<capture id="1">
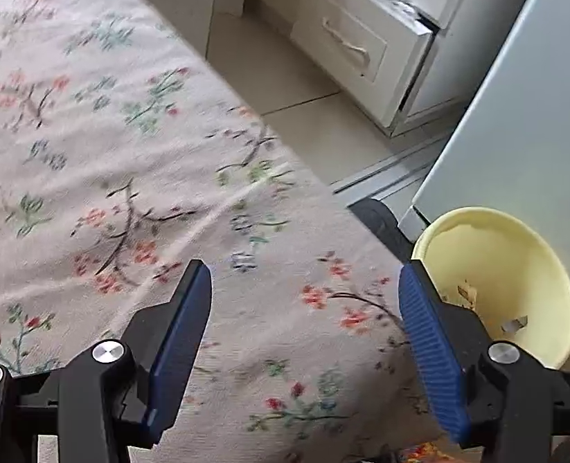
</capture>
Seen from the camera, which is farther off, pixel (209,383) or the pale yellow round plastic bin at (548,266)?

The pale yellow round plastic bin at (548,266)

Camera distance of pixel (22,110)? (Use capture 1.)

19.7 centimeters

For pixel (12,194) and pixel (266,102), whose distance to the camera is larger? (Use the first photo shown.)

Pixel (266,102)

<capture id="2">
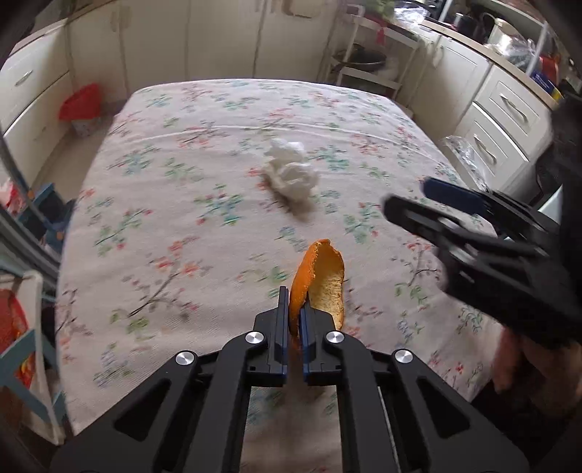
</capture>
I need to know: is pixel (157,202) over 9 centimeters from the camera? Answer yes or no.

Yes

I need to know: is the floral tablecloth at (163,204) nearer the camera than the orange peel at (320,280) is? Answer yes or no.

No

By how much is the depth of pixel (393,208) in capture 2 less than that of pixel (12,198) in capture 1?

4.0 centimeters

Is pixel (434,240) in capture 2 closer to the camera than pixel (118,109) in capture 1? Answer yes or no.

Yes

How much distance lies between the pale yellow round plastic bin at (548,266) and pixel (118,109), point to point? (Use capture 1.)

47.6 centimeters

